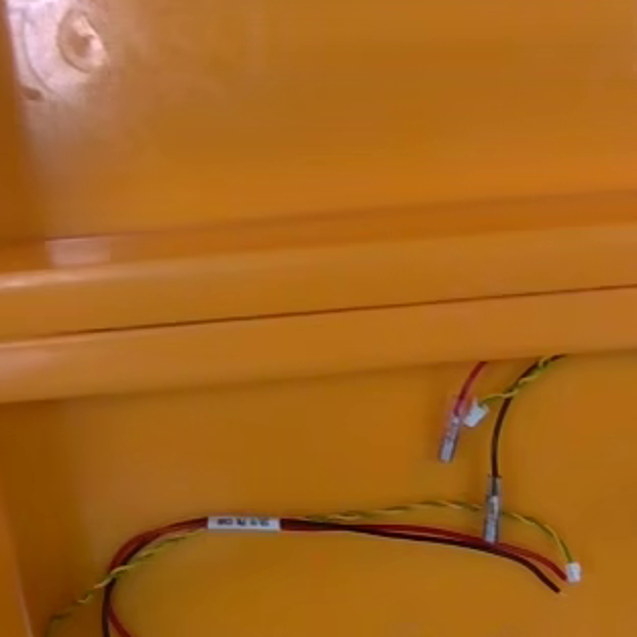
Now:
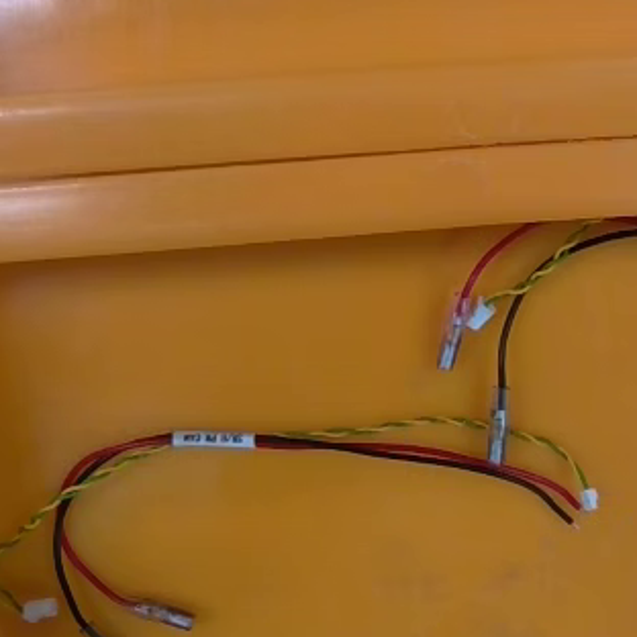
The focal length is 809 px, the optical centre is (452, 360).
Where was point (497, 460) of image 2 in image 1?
[491, 538]
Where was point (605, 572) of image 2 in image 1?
[589, 636]
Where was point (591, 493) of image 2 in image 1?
[574, 566]
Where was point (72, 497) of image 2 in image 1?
[119, 576]
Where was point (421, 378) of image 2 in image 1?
[425, 468]
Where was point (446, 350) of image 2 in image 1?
[445, 444]
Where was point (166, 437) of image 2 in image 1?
[202, 522]
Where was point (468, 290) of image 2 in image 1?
[464, 393]
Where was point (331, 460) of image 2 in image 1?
[346, 540]
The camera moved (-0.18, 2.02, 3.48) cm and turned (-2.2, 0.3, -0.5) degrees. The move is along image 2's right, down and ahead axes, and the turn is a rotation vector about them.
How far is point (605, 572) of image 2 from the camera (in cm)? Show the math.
In image 1: (589, 636)
Lens distortion: small
Corrected for the turn = (589, 636) rotated by (2.2, -0.3, 0.5) degrees = (581, 603)
Shift in y = 603 − 572 = 31 px
Pixels from centre = 603 − 360 = 243 px
Depth = (focal length × move down − pixels from centre × move ahead) / shift = (809 × 2.02 − 243 × 3.48) / 31 = (1634.18 − 845.64) / 31 = 788.54 / 31 = 25.4 cm
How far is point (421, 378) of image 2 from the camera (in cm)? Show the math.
In image 1: (425, 468)
Lens distortion: small
Corrected for the turn = (425, 468) rotated by (2.2, -0.3, 0.5) degrees = (420, 436)
Shift in y = 436 − 378 = 58 px
Pixels from centre = 436 − 360 = 76 px
Depth = (focal length × move down − pixels from centre × move ahead) / shift = (809 × 2.02 − 76 × 3.48) / 58 = (1634.18 − 264.48) / 58 = 1369.7 / 58 = 23.6 cm
